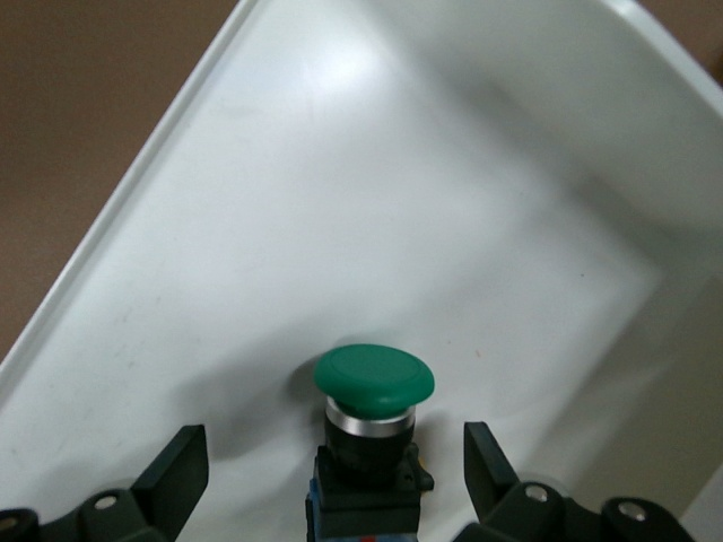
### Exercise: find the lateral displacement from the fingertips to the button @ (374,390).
Looks like 14 mm to the right.

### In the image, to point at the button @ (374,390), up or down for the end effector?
Shift up.

